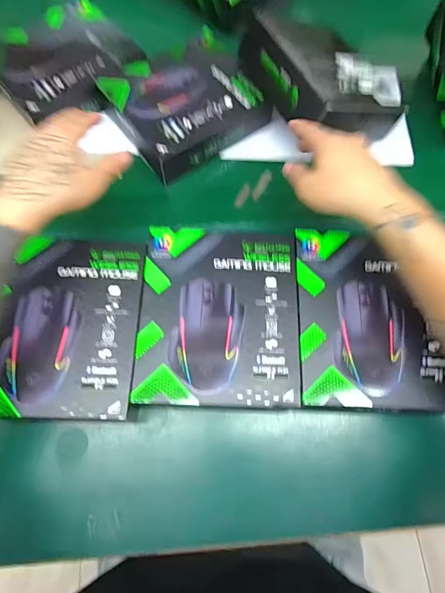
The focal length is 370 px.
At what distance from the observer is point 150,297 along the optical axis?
37.1cm

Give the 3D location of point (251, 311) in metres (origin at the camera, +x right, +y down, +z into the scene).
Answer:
(0.029, 0.015, 0.364)

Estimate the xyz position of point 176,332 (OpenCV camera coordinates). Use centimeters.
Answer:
(-4.5, 3.5, 35.6)

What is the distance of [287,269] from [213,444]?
0.196 metres

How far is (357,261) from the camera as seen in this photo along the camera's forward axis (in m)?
0.389

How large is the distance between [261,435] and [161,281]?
0.622ft

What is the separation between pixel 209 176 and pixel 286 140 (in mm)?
125

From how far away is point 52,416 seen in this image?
1.087 ft

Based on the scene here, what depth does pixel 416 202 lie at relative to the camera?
31.1cm

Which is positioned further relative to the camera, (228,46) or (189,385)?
(228,46)

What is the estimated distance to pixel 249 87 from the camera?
0.481 m

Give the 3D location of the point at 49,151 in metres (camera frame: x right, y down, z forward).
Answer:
(-0.149, -0.125, 0.317)

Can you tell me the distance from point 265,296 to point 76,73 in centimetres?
39.9

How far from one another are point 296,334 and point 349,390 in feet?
0.231

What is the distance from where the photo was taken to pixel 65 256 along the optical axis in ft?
1.277

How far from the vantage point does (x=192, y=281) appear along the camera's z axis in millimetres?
375

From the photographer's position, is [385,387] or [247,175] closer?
[385,387]

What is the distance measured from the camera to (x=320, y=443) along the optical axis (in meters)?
0.376

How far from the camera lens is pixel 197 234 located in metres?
0.393

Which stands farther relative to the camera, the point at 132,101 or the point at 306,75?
the point at 132,101

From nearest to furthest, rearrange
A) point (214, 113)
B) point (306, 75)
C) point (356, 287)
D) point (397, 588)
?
1. point (356, 287)
2. point (306, 75)
3. point (214, 113)
4. point (397, 588)

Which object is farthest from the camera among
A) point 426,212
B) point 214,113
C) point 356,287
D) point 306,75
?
point 214,113

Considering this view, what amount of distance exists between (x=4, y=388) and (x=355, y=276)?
35.6cm
